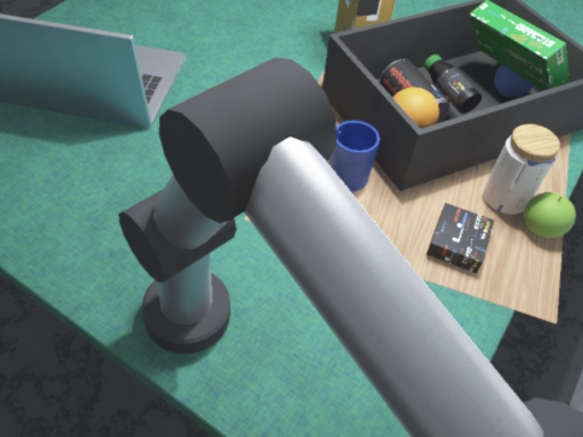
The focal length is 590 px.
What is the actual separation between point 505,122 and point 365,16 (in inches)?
11.57

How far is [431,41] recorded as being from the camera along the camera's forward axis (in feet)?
3.576

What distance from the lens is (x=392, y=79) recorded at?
3.343 ft

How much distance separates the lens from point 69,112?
0.977 metres

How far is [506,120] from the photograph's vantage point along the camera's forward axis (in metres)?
0.915

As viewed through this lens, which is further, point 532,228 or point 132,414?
point 132,414

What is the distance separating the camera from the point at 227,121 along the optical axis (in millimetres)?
360

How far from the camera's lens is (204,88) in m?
1.051

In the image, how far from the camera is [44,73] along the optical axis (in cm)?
90.2

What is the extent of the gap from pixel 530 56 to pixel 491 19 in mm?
98

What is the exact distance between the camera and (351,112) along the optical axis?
0.990 meters

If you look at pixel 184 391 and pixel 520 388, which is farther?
pixel 520 388

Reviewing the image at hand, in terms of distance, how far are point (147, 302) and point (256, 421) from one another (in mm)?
195

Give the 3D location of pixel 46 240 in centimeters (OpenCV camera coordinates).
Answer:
(-34.6, 3.2, 81.7)

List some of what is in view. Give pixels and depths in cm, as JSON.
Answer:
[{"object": "bottle", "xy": [453, 85], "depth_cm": 96.2}, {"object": "box", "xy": [520, 46], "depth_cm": 95.4}, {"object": "jar", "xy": [520, 168], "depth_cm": 84.0}, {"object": "ball", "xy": [511, 83], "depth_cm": 104.8}]

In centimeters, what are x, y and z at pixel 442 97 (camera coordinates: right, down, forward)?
(24.6, -19.9, 97.7)

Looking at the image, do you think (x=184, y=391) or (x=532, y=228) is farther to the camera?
(x=532, y=228)

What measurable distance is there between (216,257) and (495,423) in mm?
541
